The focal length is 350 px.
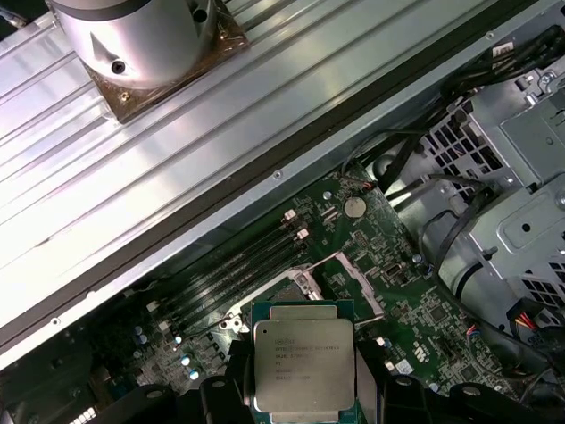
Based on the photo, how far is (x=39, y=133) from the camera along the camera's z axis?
352 mm

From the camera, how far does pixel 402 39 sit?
353mm

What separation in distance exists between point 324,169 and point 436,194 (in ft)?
0.393

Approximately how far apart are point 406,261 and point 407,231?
0.028 metres

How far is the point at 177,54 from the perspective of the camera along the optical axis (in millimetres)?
329

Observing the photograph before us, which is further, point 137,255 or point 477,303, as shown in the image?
point 477,303

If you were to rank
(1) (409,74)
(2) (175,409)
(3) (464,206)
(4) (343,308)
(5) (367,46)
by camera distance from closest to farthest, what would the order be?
(2) (175,409)
(4) (343,308)
(1) (409,74)
(3) (464,206)
(5) (367,46)

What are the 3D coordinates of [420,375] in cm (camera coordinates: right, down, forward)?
(12.5, 14.8, 31.4)

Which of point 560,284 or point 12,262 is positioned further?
point 12,262

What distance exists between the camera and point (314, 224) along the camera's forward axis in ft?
1.086

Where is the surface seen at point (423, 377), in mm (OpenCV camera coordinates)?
(127, 149, 314)

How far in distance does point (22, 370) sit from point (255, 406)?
161mm

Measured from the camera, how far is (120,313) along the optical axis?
0.325 metres

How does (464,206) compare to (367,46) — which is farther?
(367,46)

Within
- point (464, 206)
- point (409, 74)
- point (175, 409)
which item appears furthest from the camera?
point (464, 206)

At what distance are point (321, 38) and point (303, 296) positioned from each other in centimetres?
25.5

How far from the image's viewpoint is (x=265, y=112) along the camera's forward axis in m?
0.349

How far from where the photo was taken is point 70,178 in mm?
347

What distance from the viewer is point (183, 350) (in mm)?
321

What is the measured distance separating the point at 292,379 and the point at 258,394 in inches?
0.60

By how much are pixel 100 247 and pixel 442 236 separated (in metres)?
0.331

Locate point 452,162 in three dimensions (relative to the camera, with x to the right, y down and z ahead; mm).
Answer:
(153, -44, 317)

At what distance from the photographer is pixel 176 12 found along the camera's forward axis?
0.998ft
